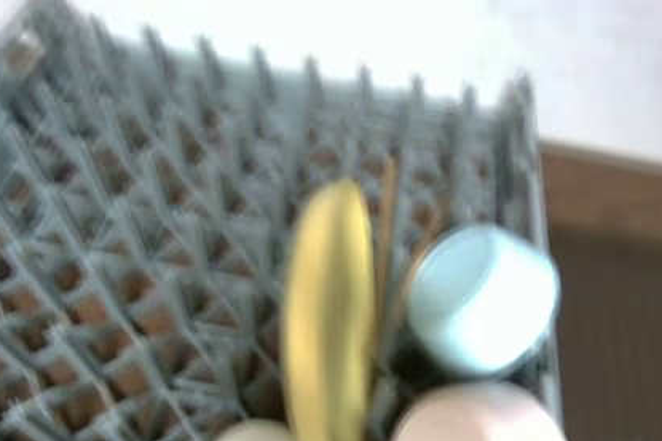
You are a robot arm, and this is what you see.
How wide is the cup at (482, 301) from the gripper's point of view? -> 10.9cm or so.
